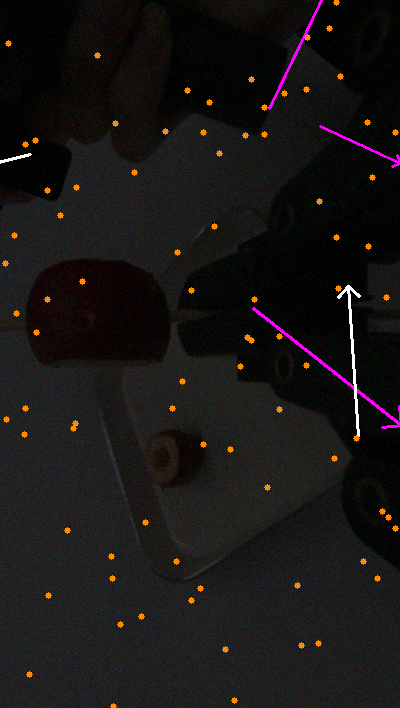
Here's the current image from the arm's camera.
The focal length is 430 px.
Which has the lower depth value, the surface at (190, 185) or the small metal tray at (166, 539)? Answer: small metal tray at (166, 539)
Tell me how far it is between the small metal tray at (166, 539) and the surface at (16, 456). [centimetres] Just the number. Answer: 20.2
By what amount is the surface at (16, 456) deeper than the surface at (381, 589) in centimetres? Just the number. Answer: 21.1
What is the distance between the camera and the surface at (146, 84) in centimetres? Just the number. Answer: 11.7
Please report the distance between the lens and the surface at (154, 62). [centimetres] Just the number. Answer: 11.4
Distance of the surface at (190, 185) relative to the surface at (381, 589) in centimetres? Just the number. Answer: 24.4
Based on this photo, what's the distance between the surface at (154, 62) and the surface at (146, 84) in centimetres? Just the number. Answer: 0.5
